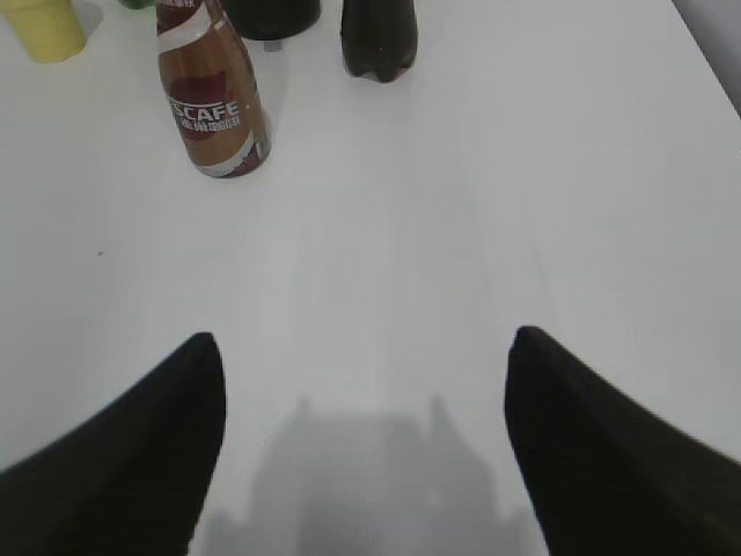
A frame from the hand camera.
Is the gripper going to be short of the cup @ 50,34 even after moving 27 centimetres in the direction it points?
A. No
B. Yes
B. Yes
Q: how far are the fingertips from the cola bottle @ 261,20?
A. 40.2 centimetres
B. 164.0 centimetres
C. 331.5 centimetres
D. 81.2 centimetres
A. 40.2 centimetres
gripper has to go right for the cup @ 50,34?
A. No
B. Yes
A. No
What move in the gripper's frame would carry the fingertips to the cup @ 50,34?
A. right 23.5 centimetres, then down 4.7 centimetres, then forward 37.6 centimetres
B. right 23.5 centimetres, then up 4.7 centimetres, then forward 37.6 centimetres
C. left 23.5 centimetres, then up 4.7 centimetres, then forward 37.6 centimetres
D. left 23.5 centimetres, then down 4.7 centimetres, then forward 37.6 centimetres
C. left 23.5 centimetres, then up 4.7 centimetres, then forward 37.6 centimetres
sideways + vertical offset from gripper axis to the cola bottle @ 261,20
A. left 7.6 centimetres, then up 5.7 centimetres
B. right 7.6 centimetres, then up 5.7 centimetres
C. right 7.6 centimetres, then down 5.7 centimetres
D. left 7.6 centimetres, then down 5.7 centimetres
A. left 7.6 centimetres, then up 5.7 centimetres
